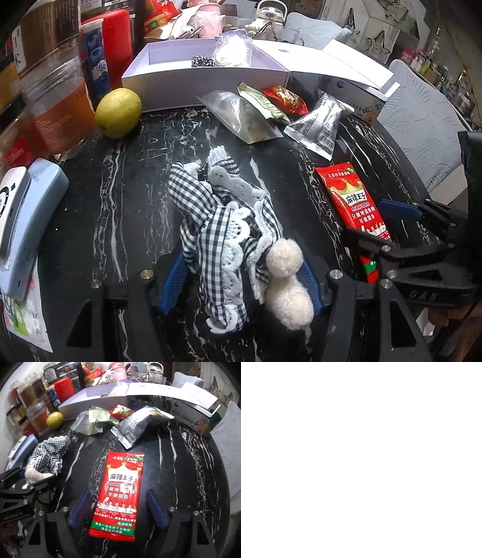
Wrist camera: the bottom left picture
[request] Tell me the width of the red snack packet @ (x=120, y=493) in the real world.
[reply] 2.1 inches
